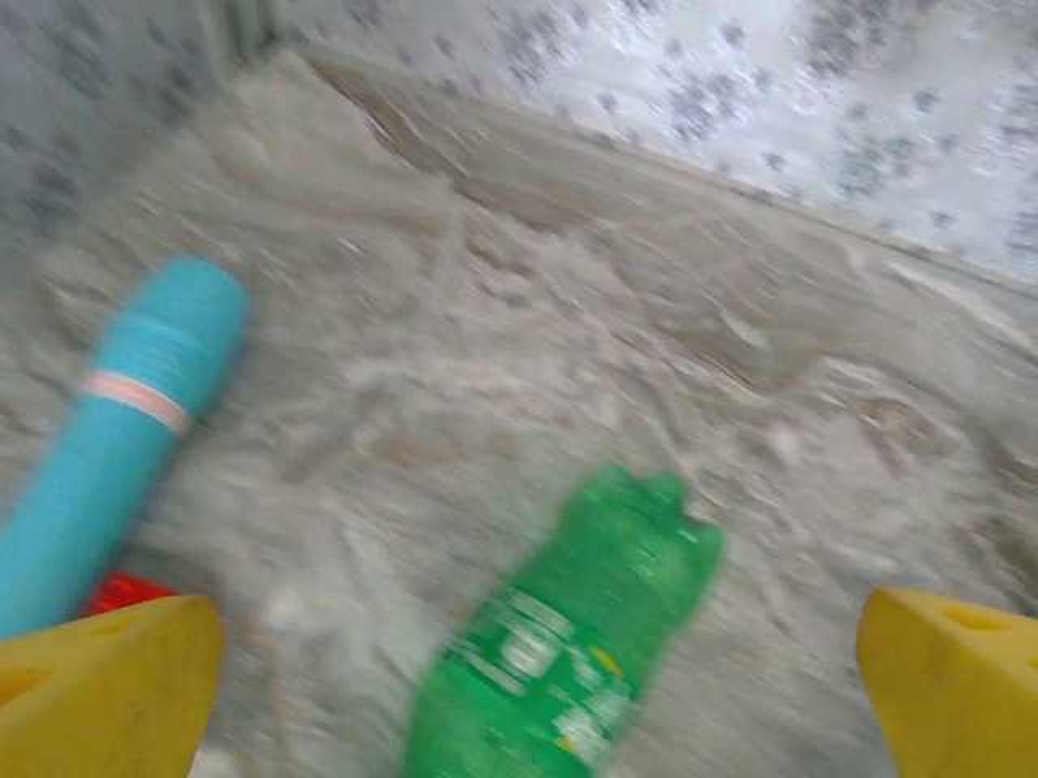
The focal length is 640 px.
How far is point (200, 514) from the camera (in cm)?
24.6
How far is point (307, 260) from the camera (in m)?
0.323
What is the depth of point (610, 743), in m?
0.187
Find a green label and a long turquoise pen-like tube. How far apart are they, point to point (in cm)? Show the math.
Green label: pixel (521, 644), depth ≈ 18.5 cm
Long turquoise pen-like tube: pixel (164, 357), depth ≈ 23.6 cm
Gap in the image plane ≈ 15.9 cm
Depth gap = 23.6 − 18.5 = 5.1 cm
Distance = √(gap in the image plane² + depth gap²) = √(15.9² + 5.1²) = 16.7 cm
